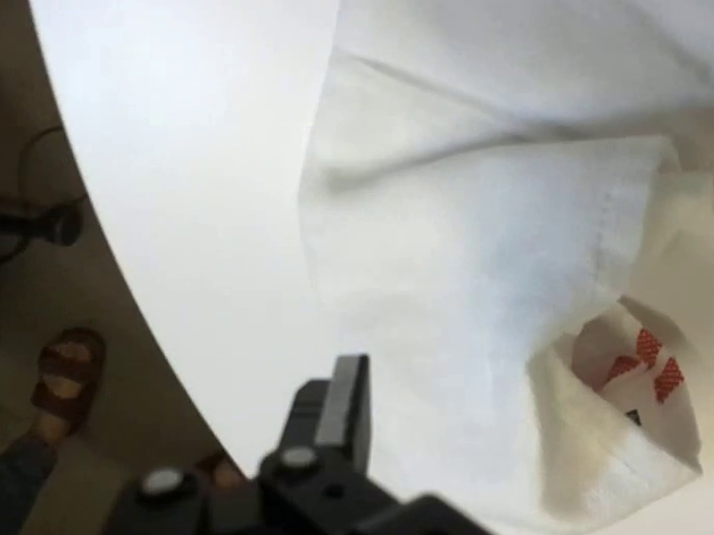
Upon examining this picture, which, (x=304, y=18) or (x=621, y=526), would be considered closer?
(x=304, y=18)

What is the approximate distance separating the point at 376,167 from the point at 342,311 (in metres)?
0.064

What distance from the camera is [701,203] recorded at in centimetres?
25.6

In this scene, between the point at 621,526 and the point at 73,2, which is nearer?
the point at 73,2

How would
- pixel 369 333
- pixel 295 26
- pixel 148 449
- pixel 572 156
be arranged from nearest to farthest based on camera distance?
1. pixel 572 156
2. pixel 295 26
3. pixel 369 333
4. pixel 148 449

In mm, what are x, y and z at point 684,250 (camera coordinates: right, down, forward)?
(121, -6, 271)

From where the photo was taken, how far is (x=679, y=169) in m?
0.243

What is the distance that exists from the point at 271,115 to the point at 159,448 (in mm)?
1483

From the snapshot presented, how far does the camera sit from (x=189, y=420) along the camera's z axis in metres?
1.591

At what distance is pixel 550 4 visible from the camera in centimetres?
24.4

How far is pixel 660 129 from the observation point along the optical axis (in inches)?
9.94

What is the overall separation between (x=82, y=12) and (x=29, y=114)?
1.151m

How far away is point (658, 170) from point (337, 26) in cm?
12.1

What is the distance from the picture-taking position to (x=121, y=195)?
1.115 feet

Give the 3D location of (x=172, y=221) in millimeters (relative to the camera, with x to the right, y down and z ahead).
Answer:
(-79, -20, 338)

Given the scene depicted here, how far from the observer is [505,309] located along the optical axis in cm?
26.4

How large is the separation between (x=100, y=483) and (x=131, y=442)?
0.604 ft

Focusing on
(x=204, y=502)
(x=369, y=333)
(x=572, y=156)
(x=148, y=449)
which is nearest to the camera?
(x=204, y=502)

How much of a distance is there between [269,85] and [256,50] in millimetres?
13

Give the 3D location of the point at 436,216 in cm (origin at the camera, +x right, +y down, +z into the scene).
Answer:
(2.9, -1.8, 27.2)

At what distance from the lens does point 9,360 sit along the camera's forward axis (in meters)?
1.667

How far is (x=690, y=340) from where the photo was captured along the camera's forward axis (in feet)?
0.943

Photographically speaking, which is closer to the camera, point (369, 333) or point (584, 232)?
point (584, 232)
